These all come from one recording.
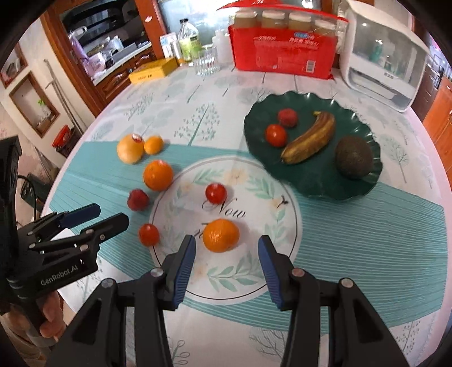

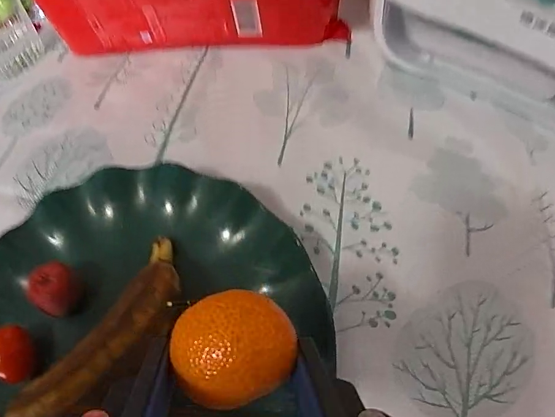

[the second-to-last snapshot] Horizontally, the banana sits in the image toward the right.
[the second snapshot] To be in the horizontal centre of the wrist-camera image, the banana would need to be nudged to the right.
